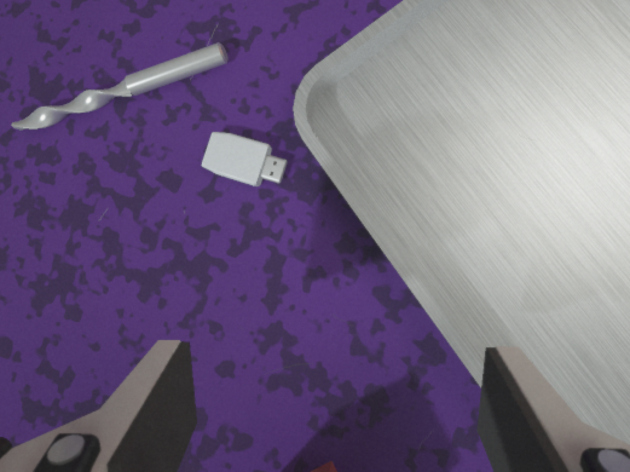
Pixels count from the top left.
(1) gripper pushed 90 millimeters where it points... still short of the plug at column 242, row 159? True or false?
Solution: False.
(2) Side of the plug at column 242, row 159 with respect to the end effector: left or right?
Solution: Left.
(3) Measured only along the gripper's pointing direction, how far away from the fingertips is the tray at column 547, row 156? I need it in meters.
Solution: 0.049 meters.
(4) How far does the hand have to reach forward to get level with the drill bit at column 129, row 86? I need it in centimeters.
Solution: 6.8 centimeters.
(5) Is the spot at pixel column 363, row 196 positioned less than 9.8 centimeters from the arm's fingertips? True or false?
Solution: True.
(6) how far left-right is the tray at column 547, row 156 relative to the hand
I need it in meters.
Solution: Right 0.064 meters.
